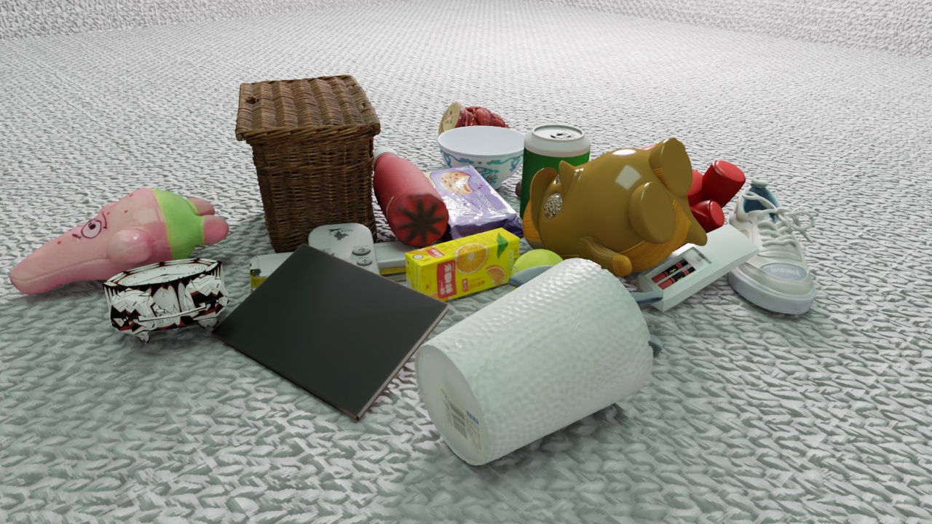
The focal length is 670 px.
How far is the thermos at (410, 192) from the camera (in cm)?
89.4
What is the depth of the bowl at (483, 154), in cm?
106.4
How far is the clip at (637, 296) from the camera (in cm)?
69.4
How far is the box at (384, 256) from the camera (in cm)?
80.0
